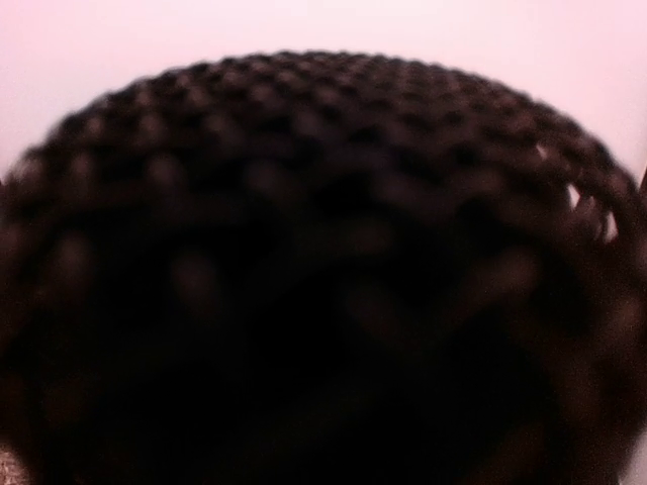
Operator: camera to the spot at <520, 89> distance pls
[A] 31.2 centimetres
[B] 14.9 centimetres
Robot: [A]
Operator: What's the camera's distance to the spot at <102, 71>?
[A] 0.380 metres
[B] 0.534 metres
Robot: [A]
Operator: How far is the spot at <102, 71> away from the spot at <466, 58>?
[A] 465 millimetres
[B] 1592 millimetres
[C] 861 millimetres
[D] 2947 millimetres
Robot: [A]
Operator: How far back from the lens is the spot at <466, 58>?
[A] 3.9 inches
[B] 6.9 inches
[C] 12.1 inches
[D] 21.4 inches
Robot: [C]
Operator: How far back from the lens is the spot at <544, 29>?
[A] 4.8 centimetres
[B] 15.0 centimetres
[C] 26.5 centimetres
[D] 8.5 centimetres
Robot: [C]
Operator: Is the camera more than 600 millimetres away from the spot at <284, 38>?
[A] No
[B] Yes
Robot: [A]
